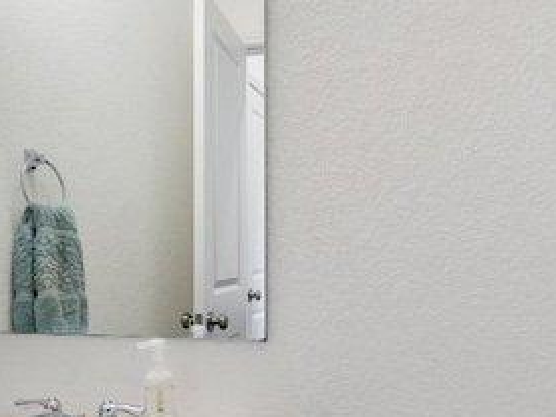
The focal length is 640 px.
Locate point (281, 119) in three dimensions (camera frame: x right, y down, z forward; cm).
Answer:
(1, -15, 108)

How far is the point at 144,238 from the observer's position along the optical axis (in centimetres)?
115

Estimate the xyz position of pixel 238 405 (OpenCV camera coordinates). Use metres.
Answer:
(-0.07, 0.34, 1.07)

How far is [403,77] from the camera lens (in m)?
1.04

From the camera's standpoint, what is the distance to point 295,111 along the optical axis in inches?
42.4

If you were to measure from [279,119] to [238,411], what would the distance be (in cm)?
50

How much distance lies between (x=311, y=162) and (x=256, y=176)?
3.7 inches

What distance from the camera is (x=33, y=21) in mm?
1220

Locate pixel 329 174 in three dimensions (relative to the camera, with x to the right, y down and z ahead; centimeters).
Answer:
(8, -5, 106)

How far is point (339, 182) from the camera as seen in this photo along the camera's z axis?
105cm

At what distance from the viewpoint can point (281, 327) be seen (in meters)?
1.06

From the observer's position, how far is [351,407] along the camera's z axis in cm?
103

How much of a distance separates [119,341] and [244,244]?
29 centimetres

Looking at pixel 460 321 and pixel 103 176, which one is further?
pixel 103 176

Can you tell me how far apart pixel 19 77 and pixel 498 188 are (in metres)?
0.88

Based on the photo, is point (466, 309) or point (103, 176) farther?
point (103, 176)

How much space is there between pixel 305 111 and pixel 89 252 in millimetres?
465

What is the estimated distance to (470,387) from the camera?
991 millimetres

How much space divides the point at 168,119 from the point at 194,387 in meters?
0.47

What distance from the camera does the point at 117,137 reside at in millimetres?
1185
